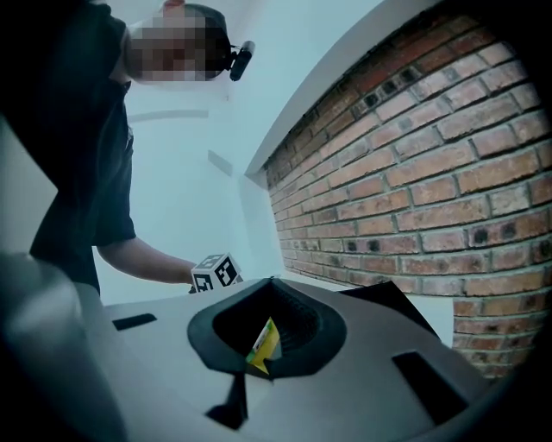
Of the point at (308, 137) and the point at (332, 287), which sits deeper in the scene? The point at (308, 137), by depth.
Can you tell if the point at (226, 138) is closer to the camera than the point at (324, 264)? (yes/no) no
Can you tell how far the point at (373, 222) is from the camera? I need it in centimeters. 33.3 cm, roughly.
